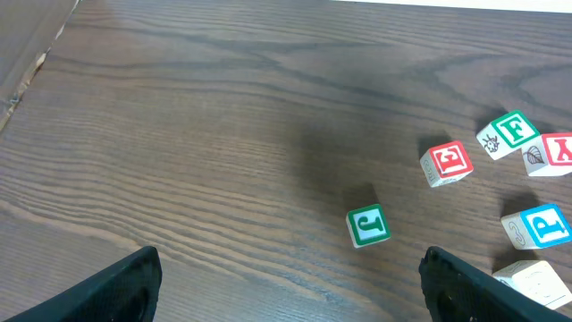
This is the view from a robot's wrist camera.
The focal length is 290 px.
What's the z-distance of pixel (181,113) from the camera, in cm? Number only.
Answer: 35.1
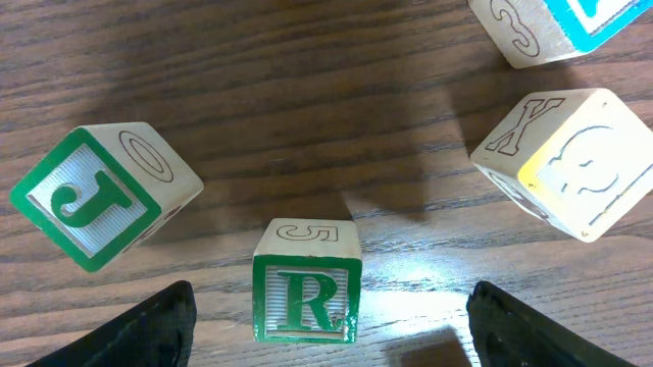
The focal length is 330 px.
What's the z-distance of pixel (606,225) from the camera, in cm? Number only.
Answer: 8.7
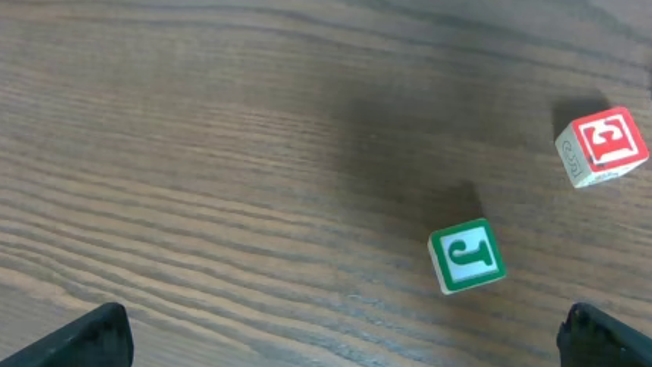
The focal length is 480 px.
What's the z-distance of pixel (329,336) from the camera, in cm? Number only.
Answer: 26.3
